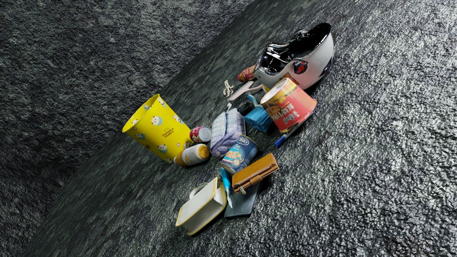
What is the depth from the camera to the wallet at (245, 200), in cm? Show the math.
Edges: (224, 216), (261, 181)
Actual span parallel to the image plane ≈ 13.7 cm
Span in the image = √((261 − 224)² + (216 − 181)²) = 51 px
Focal length ≈ 330 px
Depth = focal length × actual span / span in the image = 330 × 13.7 / 51 = 88.6 cm
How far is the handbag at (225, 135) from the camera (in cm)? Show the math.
Edges: (210, 151), (243, 118)
Actual span parallel to the image plane ≈ 17.3 cm
Span in the image = √((243 − 210)² + (151 − 118)²) = 47 px
Depth = focal length × actual span / span in the image = 330 × 17.3 / 47 = 121.5 cm
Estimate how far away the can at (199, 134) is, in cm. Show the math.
Edges: (189, 134), (211, 134)
Actual span parallel to the image plane ≈ 9.2 cm
Span in the image = 211 − 189 = 22 px
Depth = focal length × actual span / span in the image = 330 × 9.2 / 22 = 138.0 cm
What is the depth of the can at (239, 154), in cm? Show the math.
Edges: (252, 139), (228, 172)
Actual span parallel to the image plane ≈ 12.1 cm
Span in the image = √((252 − 228)² + (172 − 139)²) = 41 px
Depth = focal length × actual span / span in the image = 330 × 12.1 / 41 = 97.4 cm
